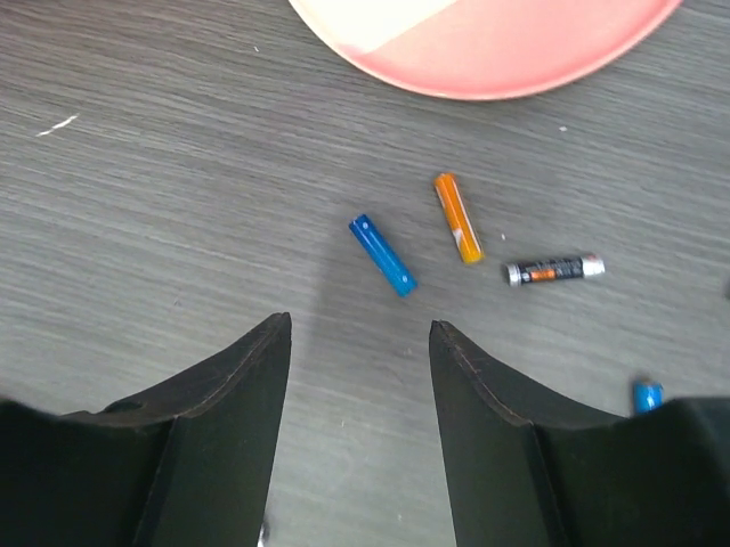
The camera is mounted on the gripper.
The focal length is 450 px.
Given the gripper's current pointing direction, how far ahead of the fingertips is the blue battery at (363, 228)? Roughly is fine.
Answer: 3 in from the fingertips.
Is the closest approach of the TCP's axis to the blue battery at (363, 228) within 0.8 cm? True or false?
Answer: False.
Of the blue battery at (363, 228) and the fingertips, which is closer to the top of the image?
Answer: The blue battery at (363, 228) is closer to the top edge than the fingertips.
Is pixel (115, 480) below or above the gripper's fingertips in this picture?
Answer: In the picture, pixel (115, 480) is below the gripper's fingertips.
